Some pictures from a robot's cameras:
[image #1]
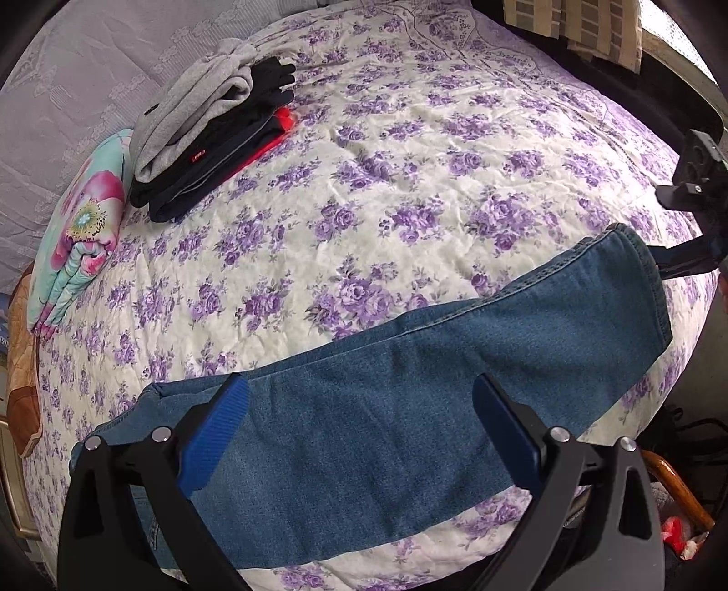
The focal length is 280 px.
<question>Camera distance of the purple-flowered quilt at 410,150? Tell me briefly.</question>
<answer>That's 11.5 inches.</answer>
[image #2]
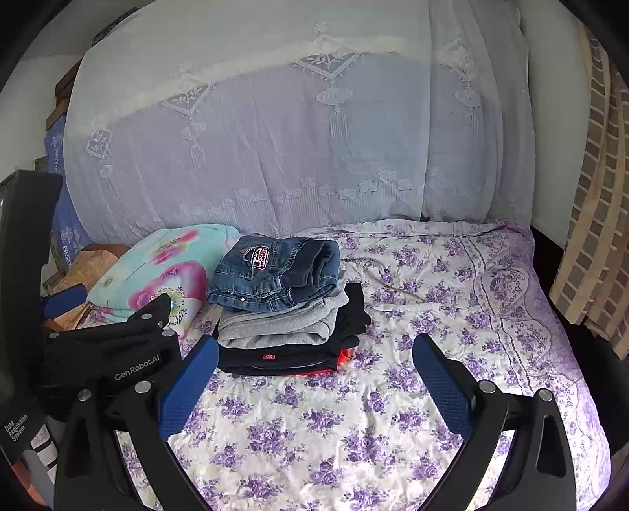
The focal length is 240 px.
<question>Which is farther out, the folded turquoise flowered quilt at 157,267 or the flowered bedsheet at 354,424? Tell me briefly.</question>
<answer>The folded turquoise flowered quilt, by depth.</answer>
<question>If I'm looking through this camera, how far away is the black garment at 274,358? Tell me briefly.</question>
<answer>16.6 inches from the camera.</answer>
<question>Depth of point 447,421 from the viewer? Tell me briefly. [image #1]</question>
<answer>Estimated at 6.0 inches.</answer>
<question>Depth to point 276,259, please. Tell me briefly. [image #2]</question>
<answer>It's 16.6 inches away.</answer>
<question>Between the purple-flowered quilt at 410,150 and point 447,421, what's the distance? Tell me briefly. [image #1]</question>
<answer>My estimate is 11.3 inches.</answer>
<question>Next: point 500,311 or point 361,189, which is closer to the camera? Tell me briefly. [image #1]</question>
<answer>Point 500,311 is closer.</answer>
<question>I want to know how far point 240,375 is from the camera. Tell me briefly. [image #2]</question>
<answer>17.6 inches, roughly.</answer>
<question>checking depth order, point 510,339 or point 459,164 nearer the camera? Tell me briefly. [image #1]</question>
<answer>point 510,339</answer>
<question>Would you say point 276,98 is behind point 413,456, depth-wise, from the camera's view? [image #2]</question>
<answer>yes</answer>
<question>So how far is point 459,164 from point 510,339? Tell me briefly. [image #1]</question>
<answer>My estimate is 8.1 inches.</answer>
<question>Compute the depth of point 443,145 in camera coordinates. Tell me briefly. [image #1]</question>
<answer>Approximately 11.3 inches.</answer>
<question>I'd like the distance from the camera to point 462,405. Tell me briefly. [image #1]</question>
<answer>About 6.1 inches from the camera.</answer>
